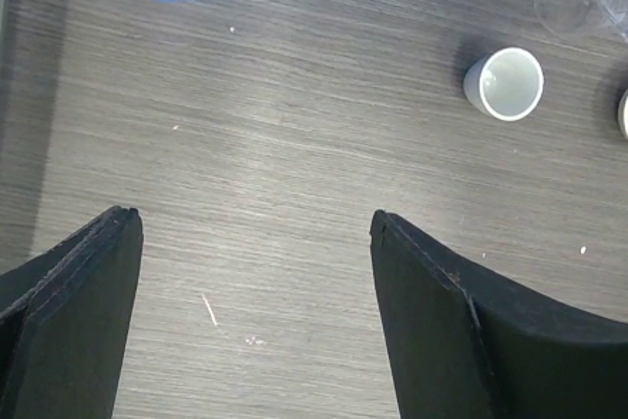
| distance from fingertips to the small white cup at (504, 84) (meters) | 0.29 |
